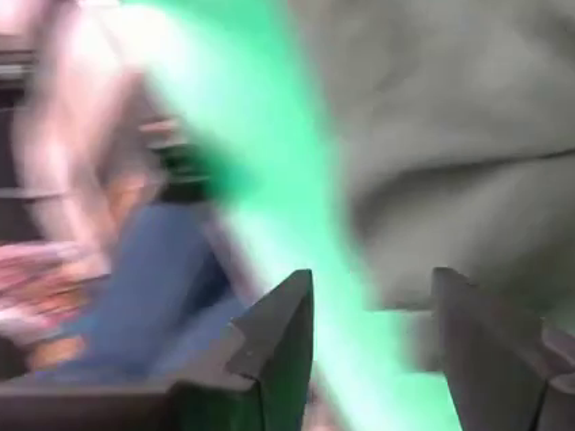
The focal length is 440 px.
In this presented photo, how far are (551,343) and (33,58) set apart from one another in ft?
2.735

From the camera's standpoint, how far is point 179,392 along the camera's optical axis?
0.119 feet

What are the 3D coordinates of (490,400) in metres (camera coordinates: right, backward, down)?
(0.036, -0.074, 0.033)

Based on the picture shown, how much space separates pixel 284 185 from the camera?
1.064 ft

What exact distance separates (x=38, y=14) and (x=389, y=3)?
2.134 feet

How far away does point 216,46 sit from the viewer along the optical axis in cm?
39.8

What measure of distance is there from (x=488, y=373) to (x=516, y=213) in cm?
10.8

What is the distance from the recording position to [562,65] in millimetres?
157

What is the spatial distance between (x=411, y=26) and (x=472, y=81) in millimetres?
59

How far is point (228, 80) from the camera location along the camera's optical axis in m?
0.382

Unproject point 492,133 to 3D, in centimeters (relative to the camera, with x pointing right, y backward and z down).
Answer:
(8.2, -16.8, -3.3)

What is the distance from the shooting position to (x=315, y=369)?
29.3 cm

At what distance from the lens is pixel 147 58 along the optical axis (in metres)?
0.489

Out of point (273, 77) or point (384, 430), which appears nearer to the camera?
point (384, 430)

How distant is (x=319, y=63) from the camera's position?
262mm

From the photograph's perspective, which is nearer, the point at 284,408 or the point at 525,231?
the point at 284,408

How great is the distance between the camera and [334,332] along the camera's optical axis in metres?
0.283

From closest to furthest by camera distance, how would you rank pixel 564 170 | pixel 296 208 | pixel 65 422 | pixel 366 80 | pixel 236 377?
pixel 65 422 < pixel 236 377 < pixel 564 170 < pixel 366 80 < pixel 296 208

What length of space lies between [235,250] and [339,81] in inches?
6.64

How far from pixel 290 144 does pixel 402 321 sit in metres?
0.148

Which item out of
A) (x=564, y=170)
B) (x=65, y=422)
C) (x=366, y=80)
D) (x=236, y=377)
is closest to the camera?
(x=65, y=422)

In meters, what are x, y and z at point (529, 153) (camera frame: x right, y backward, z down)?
(0.092, -0.158, -0.023)

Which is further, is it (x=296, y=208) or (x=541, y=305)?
(x=296, y=208)
